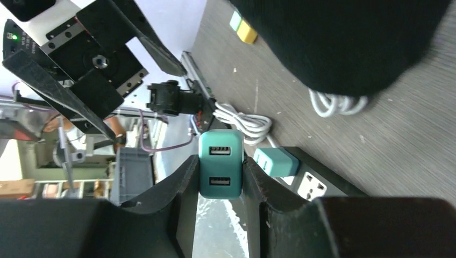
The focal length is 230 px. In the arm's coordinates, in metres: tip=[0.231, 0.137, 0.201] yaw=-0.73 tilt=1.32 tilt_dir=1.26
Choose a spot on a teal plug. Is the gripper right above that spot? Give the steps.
Teal plug: pixel (220, 147)
Going straight down, the gripper lands at: (375, 167)
Gap right in the image ≈ 0.015 m (measured parallel to the ground, though from here the point appears left of the landing spot)
Gap up in the image ≈ 0.006 m
Image right, in the arm's axes = (cos(yaw), sin(yaw)) = (cos(-0.73), sin(-0.73)) = (0.745, -0.667)
Image up, in the arm's axes = (-sin(yaw), cos(yaw)) = (0.667, 0.745)
Move = gap right · image right + gap up · image up = 0.015 · (0.745, -0.667) + 0.006 · (0.667, 0.745) = (0.015, -0.006) m
Target = tip + move = (0.231, 0.137) + (0.015, -0.006) = (0.246, 0.131) m
Length of the move = √(0.015² + (-0.006)²) = 0.016 m
Lined up (within 0.02 m)? 0.016 < 0.02, so yes
